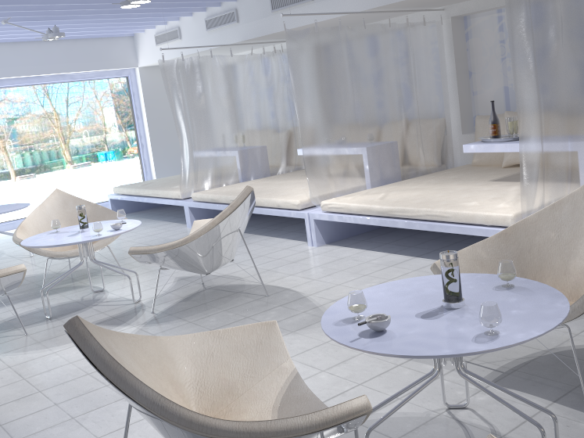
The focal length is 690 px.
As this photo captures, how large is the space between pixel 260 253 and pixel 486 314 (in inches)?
162

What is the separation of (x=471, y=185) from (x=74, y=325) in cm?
418

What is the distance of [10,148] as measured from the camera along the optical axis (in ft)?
36.0

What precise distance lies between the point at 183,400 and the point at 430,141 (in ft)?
16.3

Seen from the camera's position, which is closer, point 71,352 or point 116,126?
point 71,352

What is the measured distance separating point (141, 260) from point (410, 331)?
109 inches

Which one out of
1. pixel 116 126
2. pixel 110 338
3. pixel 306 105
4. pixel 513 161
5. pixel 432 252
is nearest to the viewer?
pixel 110 338

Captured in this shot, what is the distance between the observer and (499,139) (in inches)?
209

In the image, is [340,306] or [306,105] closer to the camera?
[340,306]

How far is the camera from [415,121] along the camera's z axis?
6.67 m

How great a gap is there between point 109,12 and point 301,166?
2.87 metres

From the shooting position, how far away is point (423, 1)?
621cm

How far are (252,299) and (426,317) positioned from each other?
249 centimetres

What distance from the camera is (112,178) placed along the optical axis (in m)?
12.0

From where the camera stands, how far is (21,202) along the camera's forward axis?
11147mm

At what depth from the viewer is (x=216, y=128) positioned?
7895 millimetres

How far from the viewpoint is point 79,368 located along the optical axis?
3831 millimetres

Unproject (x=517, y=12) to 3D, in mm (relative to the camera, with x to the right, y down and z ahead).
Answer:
(1339, -1221, 4007)

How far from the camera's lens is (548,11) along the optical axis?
4.16 meters

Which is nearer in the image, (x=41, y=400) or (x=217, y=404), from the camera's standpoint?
(x=217, y=404)

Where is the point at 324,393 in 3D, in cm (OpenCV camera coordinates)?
(14, 76, 309)

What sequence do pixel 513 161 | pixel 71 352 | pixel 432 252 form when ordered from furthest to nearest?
pixel 513 161 → pixel 432 252 → pixel 71 352

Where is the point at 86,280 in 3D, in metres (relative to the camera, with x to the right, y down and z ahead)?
(-1.71, 0.51, 5.91)
